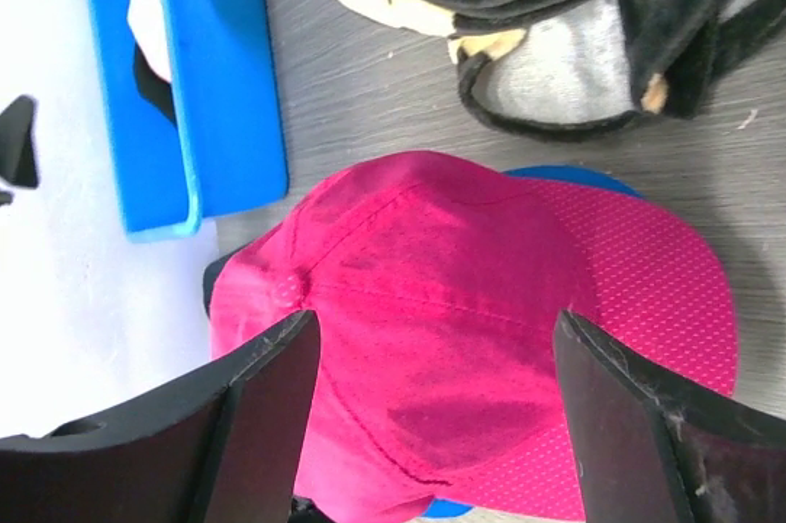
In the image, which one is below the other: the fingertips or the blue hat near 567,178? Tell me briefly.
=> In the image, the fingertips are below the blue hat near 567,178.
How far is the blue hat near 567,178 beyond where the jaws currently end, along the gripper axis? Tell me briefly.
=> 6.2 inches or so.
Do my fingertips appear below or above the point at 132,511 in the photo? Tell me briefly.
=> In the photo, the fingertips are above the point at 132,511.
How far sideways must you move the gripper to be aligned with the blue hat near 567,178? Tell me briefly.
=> 2.9 inches to the right, roughly.
